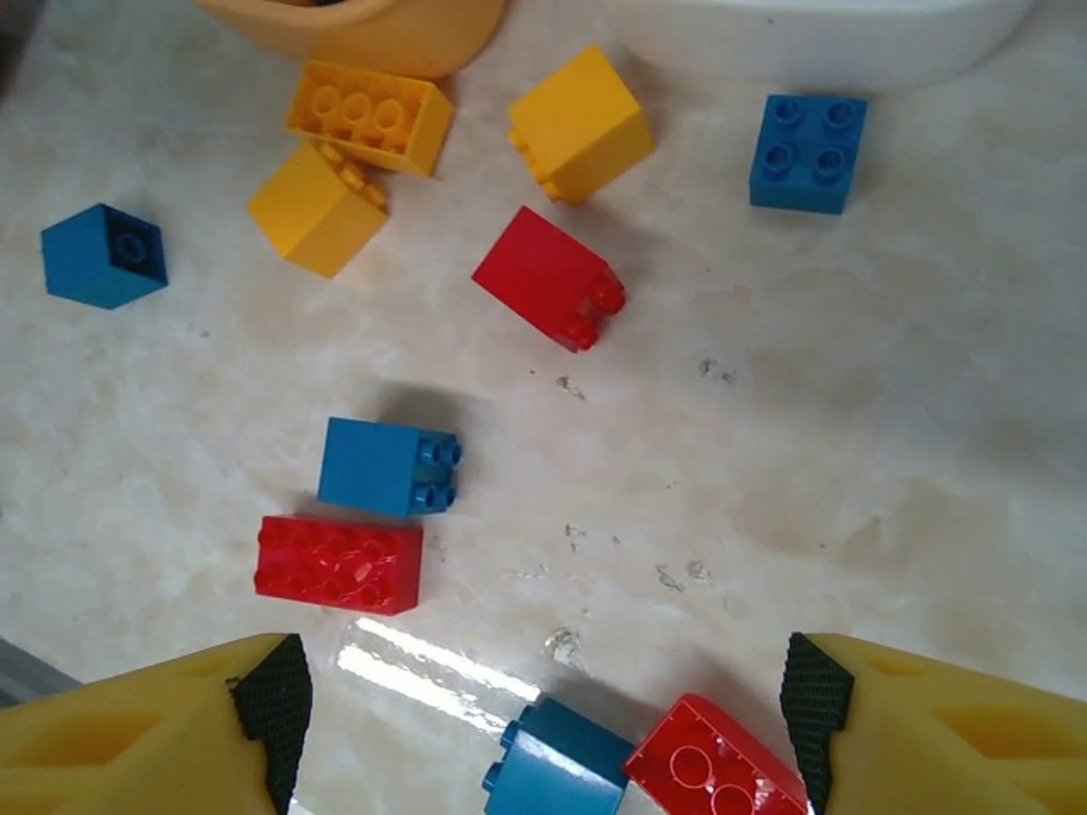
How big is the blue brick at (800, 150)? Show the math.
Real size ≈ 3.1 cm
Opposite edges: (757, 143), (856, 161)
Apparent size = √((856 - 757)² + (161 - 143)²) = 101 px
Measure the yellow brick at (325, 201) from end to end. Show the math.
Real size ≈ 4.4 cm
Opposite edges: (279, 250), (357, 169)
Apparent size = √((357 - 279)² + (250 - 169)²) = 112 px
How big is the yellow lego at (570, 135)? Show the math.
Real size ≈ 4.1 cm
Opposite edges: (529, 164), (629, 94)
Apparent size = √((629 - 529)² + (164 - 94)²) = 122 px
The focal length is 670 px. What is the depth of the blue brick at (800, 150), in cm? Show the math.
Distance from the camera = focal length × real size / apparent size = 670 × 3.1 / 101 = 20.6 cm
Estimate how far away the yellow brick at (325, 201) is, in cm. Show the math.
Distance from the camera = focal length × real size / apparent size = 670 × 4.4 / 112 = 26.3 cm
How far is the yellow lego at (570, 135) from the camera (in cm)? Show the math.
Distance from the camera = focal length × real size / apparent size = 670 × 4.1 / 122 = 22.5 cm
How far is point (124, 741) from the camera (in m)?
0.069
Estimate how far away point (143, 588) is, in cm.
30.8
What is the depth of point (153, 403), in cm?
31.5
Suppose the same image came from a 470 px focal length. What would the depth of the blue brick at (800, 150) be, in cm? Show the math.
Distance from the camera = focal length × real size / apparent size = 470 × 3.1 / 101 = 14.4 cm
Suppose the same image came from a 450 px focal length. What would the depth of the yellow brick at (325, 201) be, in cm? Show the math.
Distance from the camera = focal length × real size / apparent size = 450 × 4.4 / 112 = 17.7 cm
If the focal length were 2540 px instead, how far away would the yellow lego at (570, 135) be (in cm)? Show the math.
Distance from the camera = focal length × real size / apparent size = 2540 × 4.1 / 122 = 85.4 cm
